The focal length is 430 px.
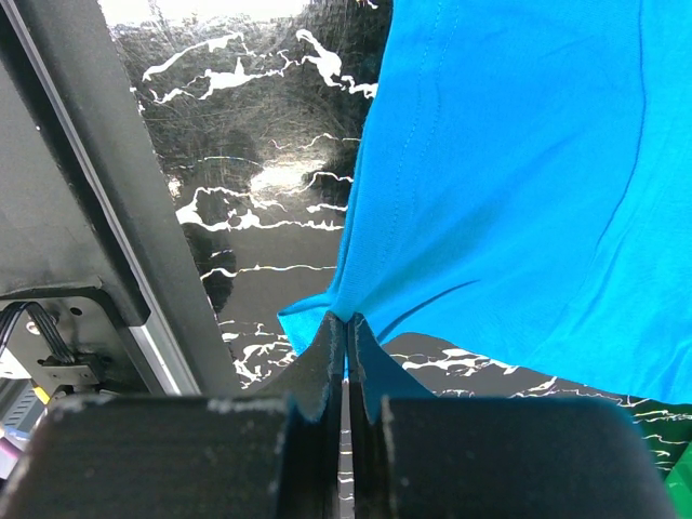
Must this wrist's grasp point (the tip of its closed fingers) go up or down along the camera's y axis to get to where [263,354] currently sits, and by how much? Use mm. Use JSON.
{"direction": "down", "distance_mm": 37}

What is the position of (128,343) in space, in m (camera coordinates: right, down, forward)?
(-0.133, 0.047, 0.251)

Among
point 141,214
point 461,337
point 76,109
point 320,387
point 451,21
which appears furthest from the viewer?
point 461,337

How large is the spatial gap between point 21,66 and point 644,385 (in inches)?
14.63

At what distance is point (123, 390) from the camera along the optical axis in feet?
0.87

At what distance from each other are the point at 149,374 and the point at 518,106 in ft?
0.85

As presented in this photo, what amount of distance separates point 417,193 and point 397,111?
0.04m

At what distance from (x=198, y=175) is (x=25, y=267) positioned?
0.11 metres

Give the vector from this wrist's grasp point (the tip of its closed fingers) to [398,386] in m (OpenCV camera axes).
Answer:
(0.011, 0.005, -0.067)

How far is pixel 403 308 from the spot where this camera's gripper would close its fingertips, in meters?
0.07

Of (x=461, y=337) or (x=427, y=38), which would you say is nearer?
(x=427, y=38)

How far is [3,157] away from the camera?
181 mm

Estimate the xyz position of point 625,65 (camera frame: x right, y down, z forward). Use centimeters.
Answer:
(10.6, -7.6, 16.1)

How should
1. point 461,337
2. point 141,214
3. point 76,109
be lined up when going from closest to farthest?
point 76,109
point 141,214
point 461,337

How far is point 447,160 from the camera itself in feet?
0.59

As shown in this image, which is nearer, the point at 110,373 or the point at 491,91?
the point at 491,91

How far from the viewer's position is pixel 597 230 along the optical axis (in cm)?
20.6

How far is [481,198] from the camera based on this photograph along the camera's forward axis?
0.625 feet

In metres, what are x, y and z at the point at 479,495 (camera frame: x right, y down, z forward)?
(0.009, 0.016, 0.030)

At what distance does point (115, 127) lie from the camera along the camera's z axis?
0.18 m

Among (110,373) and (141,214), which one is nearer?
(141,214)

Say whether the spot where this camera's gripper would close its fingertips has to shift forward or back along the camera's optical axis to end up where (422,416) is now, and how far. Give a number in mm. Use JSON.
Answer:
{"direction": "back", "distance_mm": 116}

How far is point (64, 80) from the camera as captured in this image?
0.17 m

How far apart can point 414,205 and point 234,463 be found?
16.8 centimetres

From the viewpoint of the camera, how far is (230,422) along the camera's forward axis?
3.3 cm

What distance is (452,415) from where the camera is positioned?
0.03 meters

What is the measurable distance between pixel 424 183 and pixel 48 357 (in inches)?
9.57
